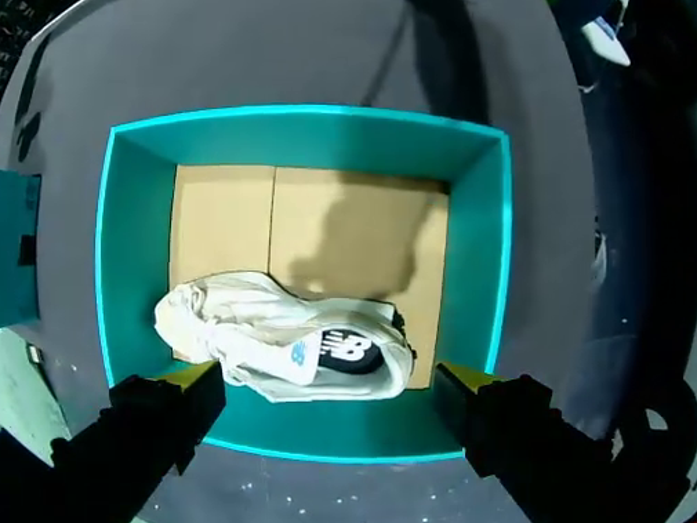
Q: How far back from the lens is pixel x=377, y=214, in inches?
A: 13.5 inches
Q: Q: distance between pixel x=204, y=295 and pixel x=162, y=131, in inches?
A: 6.9 inches
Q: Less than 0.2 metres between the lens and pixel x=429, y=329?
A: no
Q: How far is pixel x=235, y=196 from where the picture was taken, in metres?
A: 0.337 metres
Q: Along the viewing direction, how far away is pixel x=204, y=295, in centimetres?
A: 28.3 centimetres
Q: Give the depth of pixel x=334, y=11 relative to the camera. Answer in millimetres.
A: 327 millimetres
